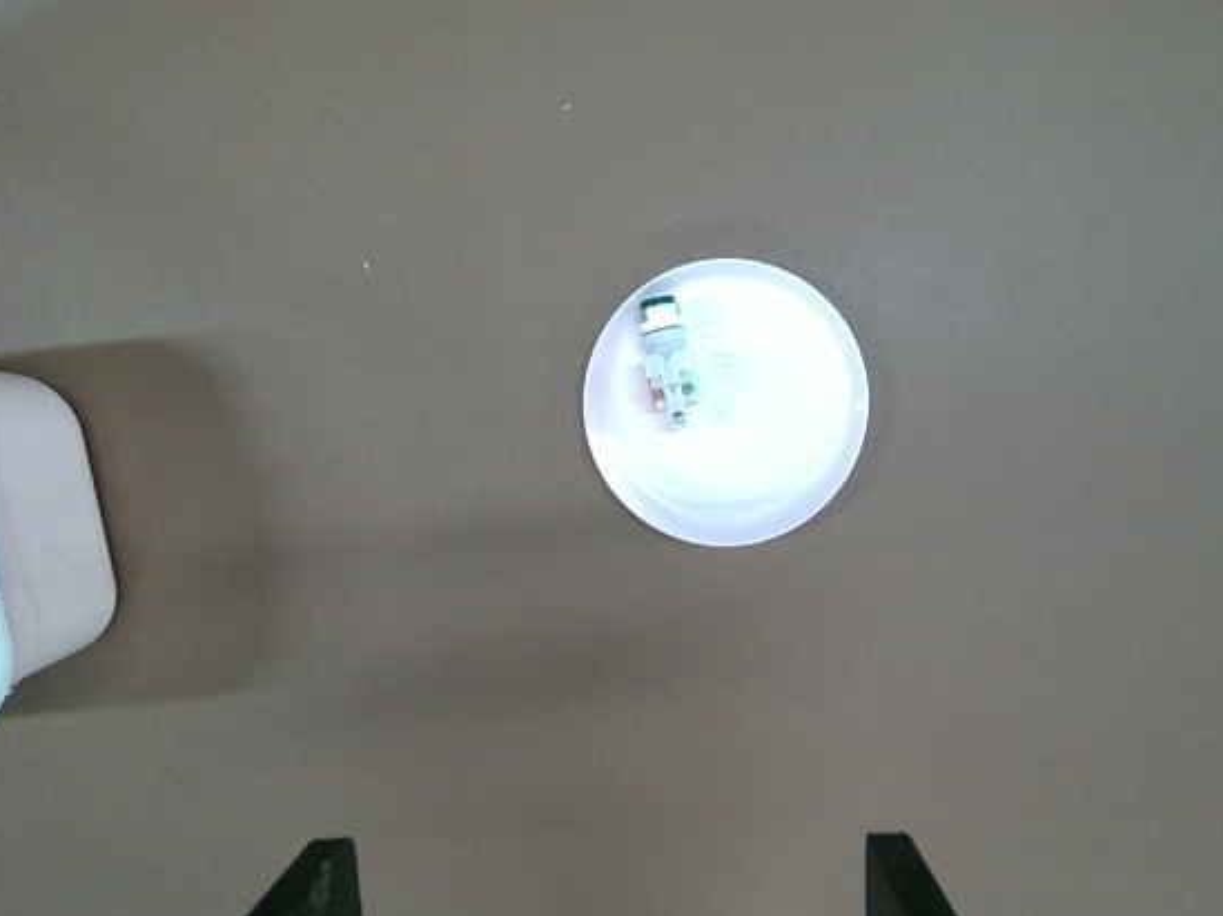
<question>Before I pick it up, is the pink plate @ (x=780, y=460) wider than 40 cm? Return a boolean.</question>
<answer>False</answer>
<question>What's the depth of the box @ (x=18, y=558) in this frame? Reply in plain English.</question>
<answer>Approximately 51.3 cm.</answer>
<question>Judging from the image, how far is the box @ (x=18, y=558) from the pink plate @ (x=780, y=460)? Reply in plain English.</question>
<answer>47.5 cm</answer>
